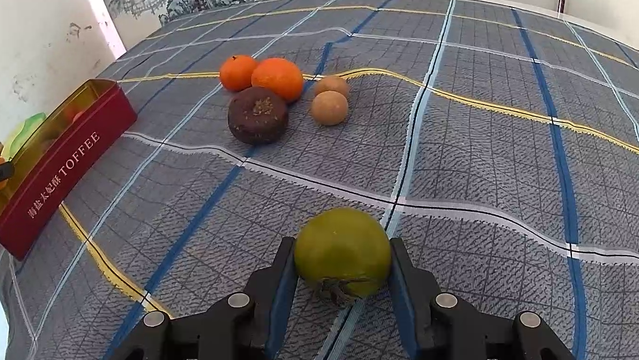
Prompt: The green fruit near <342, 251> and the dark brown fruit near <258, 115>: which one is nearer to the camera? Tell me briefly.
Response: The green fruit, by the look of it.

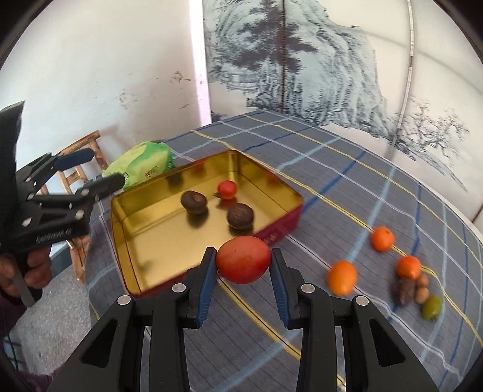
Prompt: The big red fruit near <243, 263> and the small red fruit near <227, 189>: which one is nearer to the camera? Tell me briefly.
Response: The big red fruit, by the look of it.

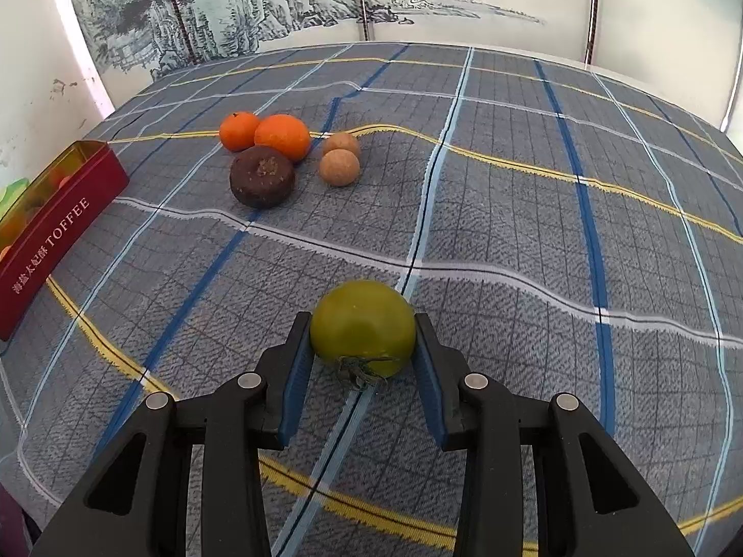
Prompt: The green fruit and the plaid cloth: which one is nearer to the camera? Tell me briefly.
Response: The green fruit, by the look of it.

